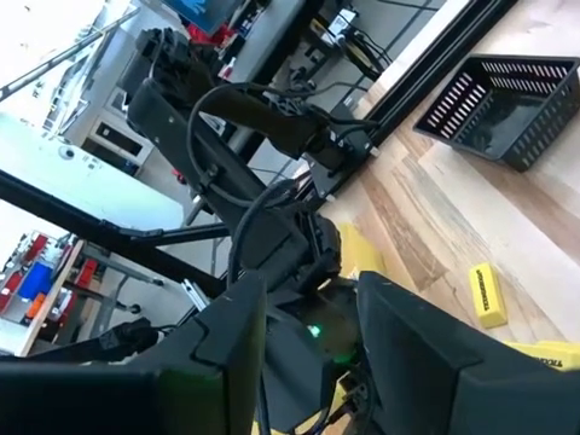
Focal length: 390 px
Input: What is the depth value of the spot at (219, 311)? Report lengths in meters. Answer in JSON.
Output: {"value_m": 0.08}
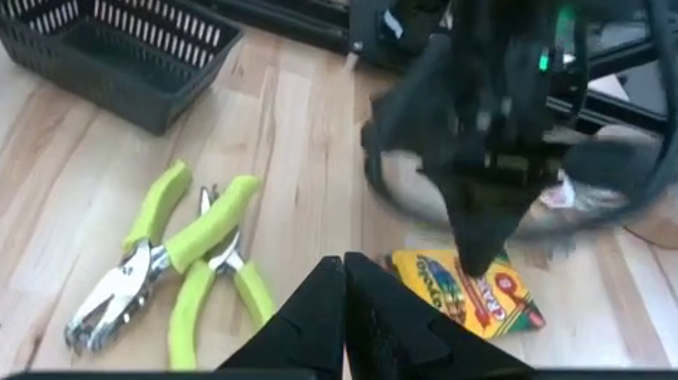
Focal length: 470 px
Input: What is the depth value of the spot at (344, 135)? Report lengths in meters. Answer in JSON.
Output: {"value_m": 0.41}
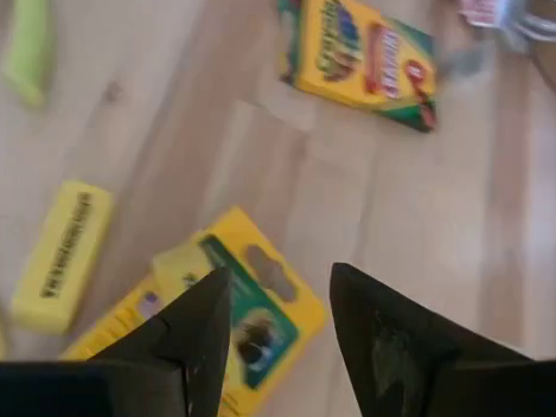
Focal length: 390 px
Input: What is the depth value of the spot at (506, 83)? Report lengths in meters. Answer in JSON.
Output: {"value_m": 0.31}
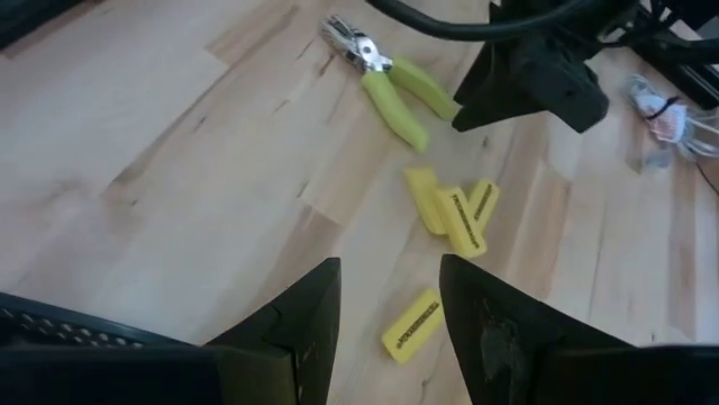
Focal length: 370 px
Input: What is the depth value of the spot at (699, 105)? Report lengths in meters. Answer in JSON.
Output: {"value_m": 0.52}
